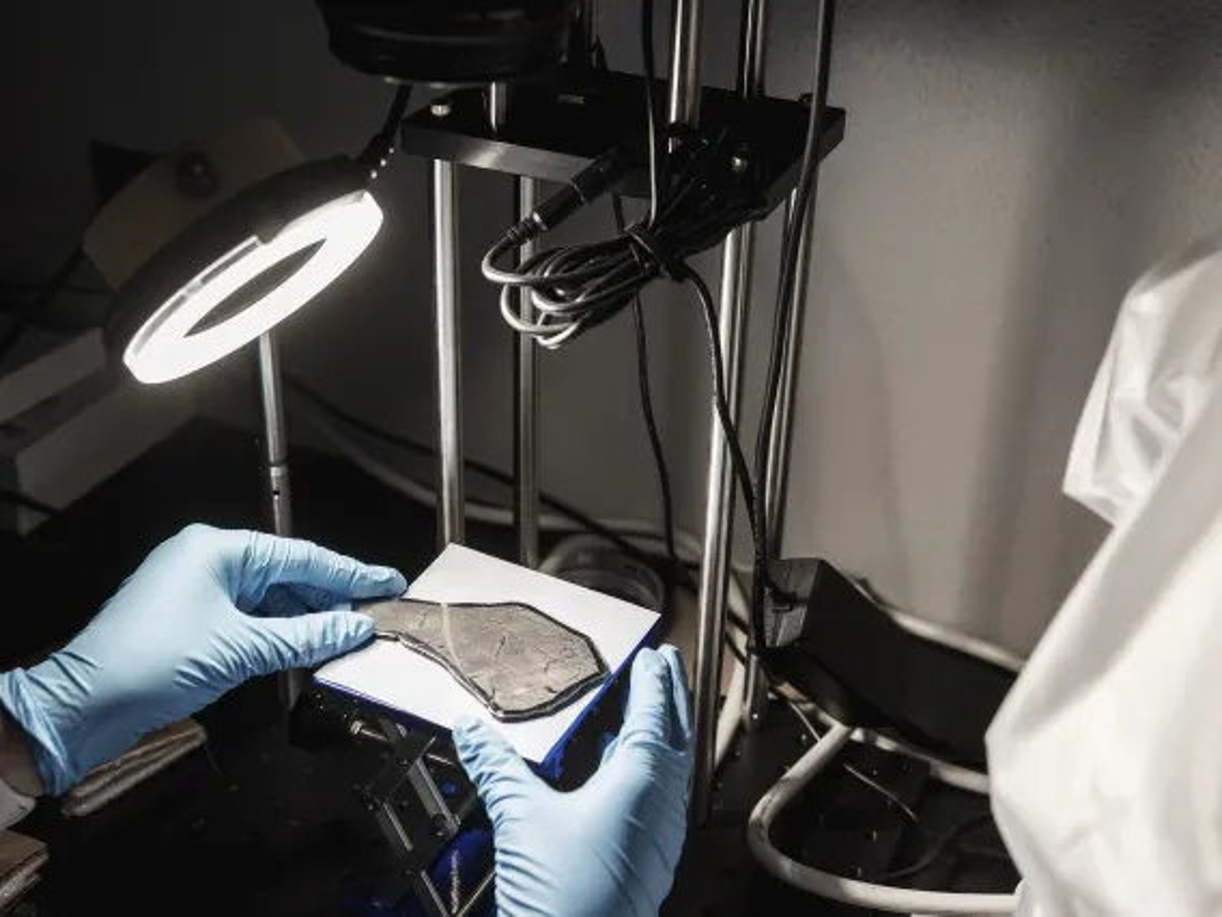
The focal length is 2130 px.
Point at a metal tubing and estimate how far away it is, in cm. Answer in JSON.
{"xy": [717, 517], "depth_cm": 117.7}
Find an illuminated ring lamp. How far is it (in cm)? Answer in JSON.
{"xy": [224, 246], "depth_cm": 94.2}
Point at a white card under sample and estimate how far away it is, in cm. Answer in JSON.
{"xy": [482, 588], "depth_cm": 116.8}
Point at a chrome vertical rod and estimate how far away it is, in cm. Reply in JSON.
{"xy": [782, 440], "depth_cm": 127.5}
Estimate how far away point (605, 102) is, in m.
1.15
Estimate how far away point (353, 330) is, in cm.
153.7
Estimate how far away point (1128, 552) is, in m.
1.02
